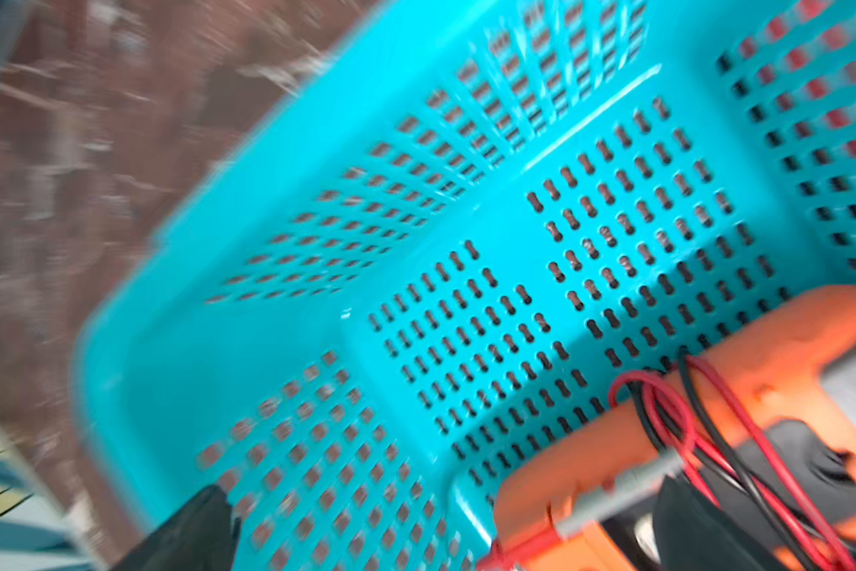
After a 3 centimeters push forward along its pointing axis, is the end effector still shy of the orange multimeter @ x=772, y=378? Answer yes or no.
yes

Along the line the hand is pointing, how far ahead of the fingertips does the basket @ x=361, y=84 lie? No need to be exact.
5 centimeters

Where is the orange multimeter @ x=772, y=378 left-right relative to the gripper fingers, and how far? No need to be exact.
right 11 centimeters

Left or right: which way must the jaws travel to line up with the basket @ x=361, y=84?
left

